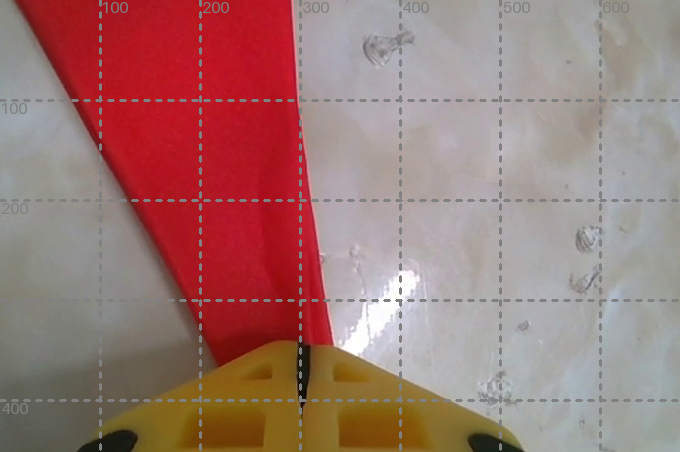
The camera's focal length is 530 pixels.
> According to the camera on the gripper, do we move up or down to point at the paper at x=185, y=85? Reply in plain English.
Needs to go up.
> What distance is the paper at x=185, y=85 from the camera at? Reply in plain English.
I'd say 94 mm.
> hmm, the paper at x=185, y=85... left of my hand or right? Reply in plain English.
Left!
